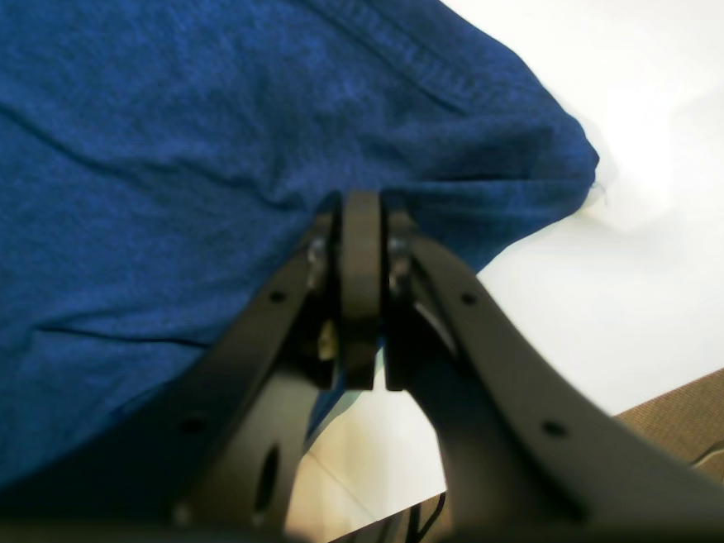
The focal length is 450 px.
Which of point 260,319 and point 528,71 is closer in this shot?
point 260,319

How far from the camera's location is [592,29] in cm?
13.2

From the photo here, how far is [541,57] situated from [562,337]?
3.90 inches

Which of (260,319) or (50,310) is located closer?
(260,319)

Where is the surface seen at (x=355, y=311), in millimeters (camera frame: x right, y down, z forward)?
(-1, 8, 95)

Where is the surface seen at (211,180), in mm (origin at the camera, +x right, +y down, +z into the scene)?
(-60, -36, 181)

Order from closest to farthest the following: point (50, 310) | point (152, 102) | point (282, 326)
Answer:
point (282, 326) < point (152, 102) < point (50, 310)

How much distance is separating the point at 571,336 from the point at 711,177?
0.227 feet

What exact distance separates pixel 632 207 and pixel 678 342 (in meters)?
0.052

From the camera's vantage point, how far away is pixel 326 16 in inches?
6.03

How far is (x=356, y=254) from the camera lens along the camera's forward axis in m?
0.097

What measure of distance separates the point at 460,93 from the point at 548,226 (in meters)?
0.052

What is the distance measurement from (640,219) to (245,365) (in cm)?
13.8

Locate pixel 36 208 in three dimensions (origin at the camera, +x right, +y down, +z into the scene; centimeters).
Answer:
(-15.9, -3.1, 22.3)

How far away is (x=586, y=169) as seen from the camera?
14.1 centimetres

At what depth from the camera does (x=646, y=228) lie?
0.482 ft

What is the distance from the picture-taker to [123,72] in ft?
0.604

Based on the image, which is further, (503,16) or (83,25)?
(83,25)

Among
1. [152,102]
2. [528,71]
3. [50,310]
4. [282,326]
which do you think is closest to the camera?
[282,326]

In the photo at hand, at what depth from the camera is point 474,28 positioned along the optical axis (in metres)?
0.139

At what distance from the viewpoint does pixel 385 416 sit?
0.702ft

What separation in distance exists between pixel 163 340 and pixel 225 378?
0.578ft

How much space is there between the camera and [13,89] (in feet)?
0.657
